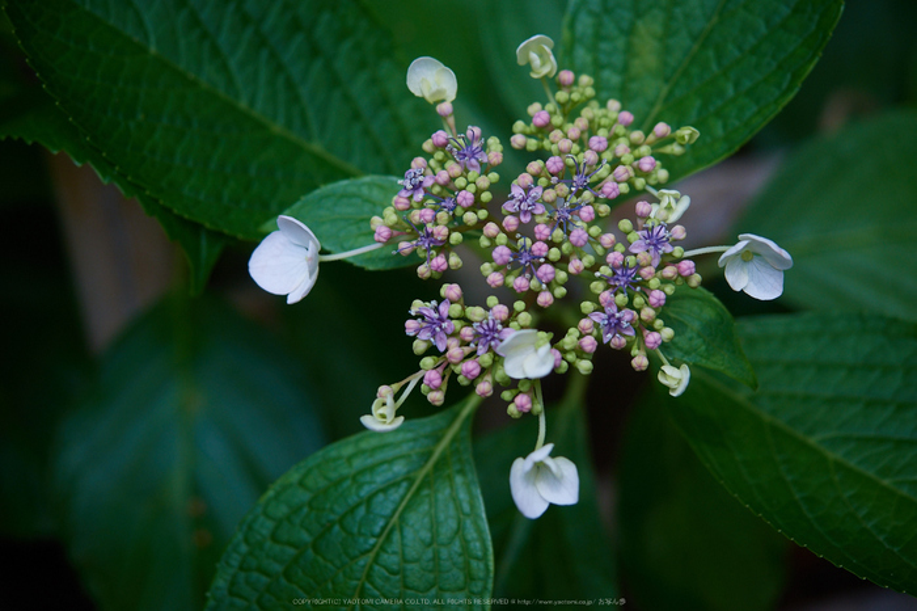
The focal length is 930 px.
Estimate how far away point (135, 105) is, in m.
0.245
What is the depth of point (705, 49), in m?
0.248
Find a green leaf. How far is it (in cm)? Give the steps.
Pixel: (367, 526)
Edges: (215, 578), (477, 487)
Size in pixels = sqrt((477 - 215)^2 + (578 - 487)^2) = 277 px
True size: about 7.0 cm
Distance from the camera = focal length * true size / size in pixels = 930 * 7.0 / 277 = 23.5 cm
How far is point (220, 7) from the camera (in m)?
0.256
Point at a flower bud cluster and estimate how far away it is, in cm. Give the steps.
Pixel: (476, 348)
Edges: (405, 323), (563, 371)
Size in pixels = sqrt((563 - 405)^2 + (371 - 323)^2) = 165 px
True size: about 3.7 cm
Distance from the camera = focal length * true size / size in pixels = 930 * 3.7 / 165 = 20.9 cm
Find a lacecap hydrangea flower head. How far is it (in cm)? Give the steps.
Pixel: (532, 256)
Edges: (265, 287), (768, 240)
Size in pixels = sqrt((768 - 265)^2 + (287 - 240)^2) = 505 px
True size: about 11.7 cm
Distance from the camera = focal length * true size / size in pixels = 930 * 11.7 / 505 = 21.5 cm
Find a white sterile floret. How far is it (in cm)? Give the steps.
Pixel: (287, 260)
Edges: (279, 294), (295, 219)
Size in pixels = sqrt((295 - 279)^2 + (294 - 219)^2) = 77 px
True size: about 1.8 cm
Distance from the camera = focal length * true size / size in pixels = 930 * 1.8 / 77 = 21.7 cm
